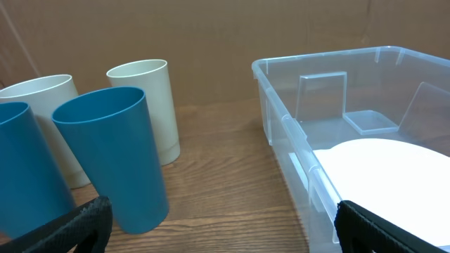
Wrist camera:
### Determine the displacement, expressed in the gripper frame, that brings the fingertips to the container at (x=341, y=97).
right 23.0 cm; down 7.4 cm; forward 36.4 cm

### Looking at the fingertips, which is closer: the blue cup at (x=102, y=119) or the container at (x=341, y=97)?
blue cup

